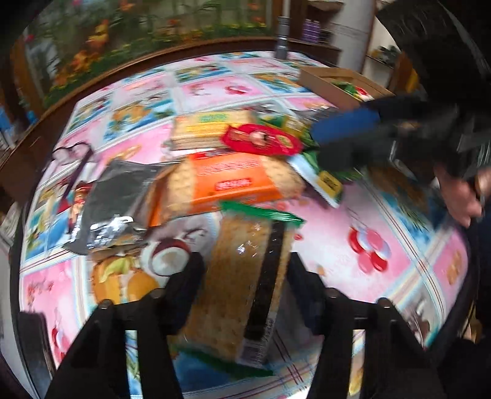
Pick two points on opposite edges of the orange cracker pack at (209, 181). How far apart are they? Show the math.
Real size ≈ 10.4 cm
Edge pixels: (162, 192), (289, 165)
Size in pixels = √((289 - 162)² + (192 - 165)²) = 130 px
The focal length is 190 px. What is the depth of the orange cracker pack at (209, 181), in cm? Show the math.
Distance = focal length × real size / size in pixels = 190 × 10.4 / 130 = 15.2 cm
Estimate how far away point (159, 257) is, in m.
0.127
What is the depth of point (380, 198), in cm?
15.6
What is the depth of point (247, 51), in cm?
47.7
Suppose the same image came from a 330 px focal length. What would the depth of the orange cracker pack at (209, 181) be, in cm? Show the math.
Distance = focal length × real size / size in pixels = 330 × 10.4 / 130 = 26.4 cm
